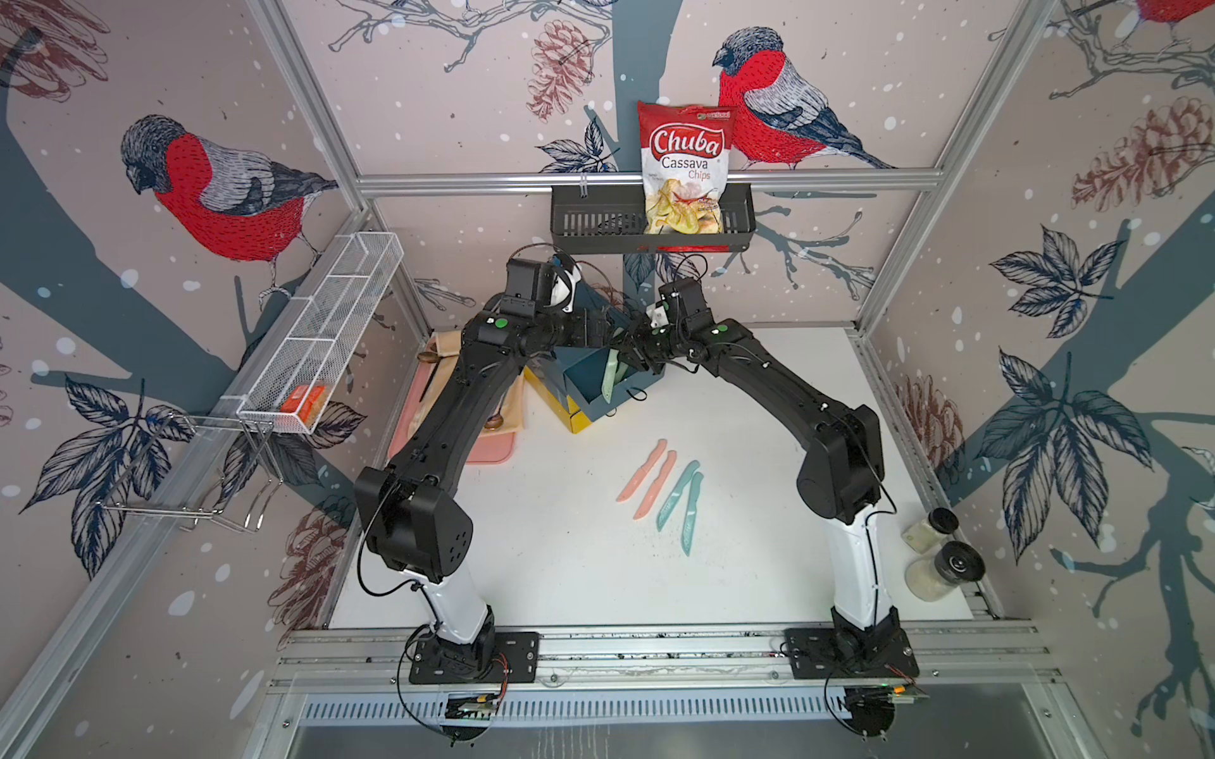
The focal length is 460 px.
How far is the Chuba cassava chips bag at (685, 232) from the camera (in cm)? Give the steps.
Opposite edges: (647, 231), (723, 233)
Actual span ~ 14.8 cm
Span in the image = sqrt((723 - 647)**2 + (233 - 231)**2) = 76 px
Depth = focal length * actual span / span in the image = 460 * 14.8 / 76 = 89.6 cm
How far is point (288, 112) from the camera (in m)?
0.791
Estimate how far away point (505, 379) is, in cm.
56.2
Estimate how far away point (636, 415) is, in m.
1.020
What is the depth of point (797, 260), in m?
1.156
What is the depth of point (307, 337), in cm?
76.6
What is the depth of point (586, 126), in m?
0.902
